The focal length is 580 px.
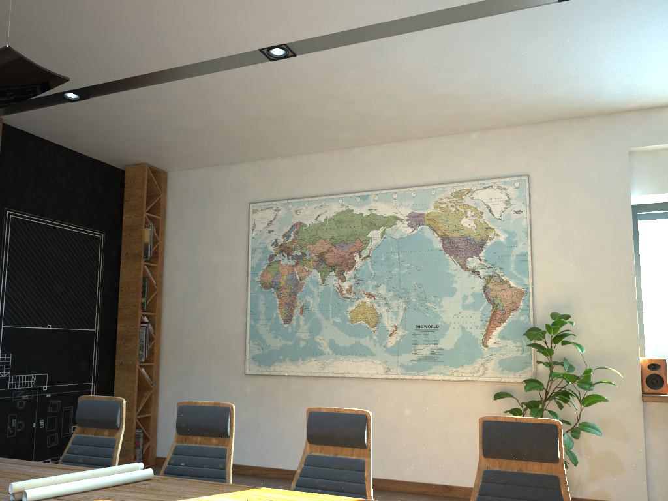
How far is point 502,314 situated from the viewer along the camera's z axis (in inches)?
226

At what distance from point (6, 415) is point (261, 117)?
394 cm

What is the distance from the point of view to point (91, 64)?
468 centimetres

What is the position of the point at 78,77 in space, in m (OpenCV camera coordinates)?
(-2.17, -1.69, 4.91)

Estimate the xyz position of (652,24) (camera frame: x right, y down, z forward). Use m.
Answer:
(2.22, -1.77, 4.04)

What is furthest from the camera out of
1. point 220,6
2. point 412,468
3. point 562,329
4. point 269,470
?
point 269,470

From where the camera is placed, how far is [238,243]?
7.03 meters

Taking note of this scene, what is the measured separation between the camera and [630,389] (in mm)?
5247

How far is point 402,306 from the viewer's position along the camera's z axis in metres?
6.13

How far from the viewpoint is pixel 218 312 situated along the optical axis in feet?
23.1

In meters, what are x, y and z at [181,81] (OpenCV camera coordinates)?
(-1.31, -1.68, 4.97)

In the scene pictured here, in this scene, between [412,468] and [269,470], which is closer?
[412,468]

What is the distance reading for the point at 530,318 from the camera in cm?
563

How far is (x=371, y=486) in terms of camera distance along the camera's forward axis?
3034 millimetres

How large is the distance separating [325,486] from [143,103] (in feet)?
13.1

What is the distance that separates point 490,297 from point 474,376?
2.64 feet

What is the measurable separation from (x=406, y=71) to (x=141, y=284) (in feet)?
13.4

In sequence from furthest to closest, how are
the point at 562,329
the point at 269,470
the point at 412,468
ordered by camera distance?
the point at 269,470, the point at 412,468, the point at 562,329

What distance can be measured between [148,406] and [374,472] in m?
2.94

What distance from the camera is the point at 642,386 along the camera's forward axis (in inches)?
208

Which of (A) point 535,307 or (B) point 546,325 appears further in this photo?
(A) point 535,307

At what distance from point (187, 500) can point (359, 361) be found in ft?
12.6

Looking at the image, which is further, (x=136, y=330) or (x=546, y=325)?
(x=136, y=330)
